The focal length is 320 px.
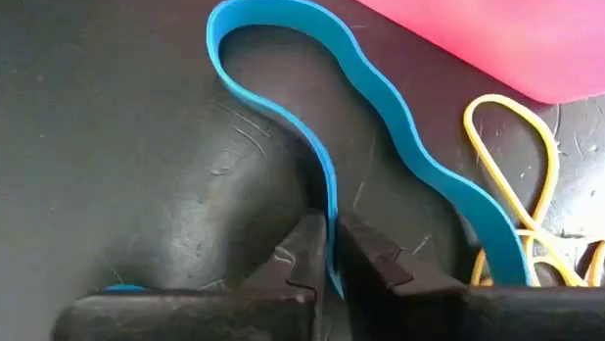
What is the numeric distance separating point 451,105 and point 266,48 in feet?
0.27

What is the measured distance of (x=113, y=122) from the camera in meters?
0.11

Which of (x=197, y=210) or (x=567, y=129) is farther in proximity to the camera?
(x=567, y=129)

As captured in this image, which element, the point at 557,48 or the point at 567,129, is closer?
the point at 557,48

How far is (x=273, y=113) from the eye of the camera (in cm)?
11.1

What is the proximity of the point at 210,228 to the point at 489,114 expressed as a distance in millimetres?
125

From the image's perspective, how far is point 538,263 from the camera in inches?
4.98

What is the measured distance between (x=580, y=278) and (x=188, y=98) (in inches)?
6.65

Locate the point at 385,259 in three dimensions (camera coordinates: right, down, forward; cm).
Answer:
(1.8, 2.0, 7.0)

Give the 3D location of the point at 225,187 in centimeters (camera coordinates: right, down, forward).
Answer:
(-2.8, 0.6, 11.5)

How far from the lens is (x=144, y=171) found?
112mm

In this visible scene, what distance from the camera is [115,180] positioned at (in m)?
0.11

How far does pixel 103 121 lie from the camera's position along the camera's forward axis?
0.370 feet

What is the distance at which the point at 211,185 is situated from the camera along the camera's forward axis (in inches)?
4.50

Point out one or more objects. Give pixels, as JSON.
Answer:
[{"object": "blue rubber band", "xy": [385, 114]}]

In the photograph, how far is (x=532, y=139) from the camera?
13.9cm

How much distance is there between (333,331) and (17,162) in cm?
12.1
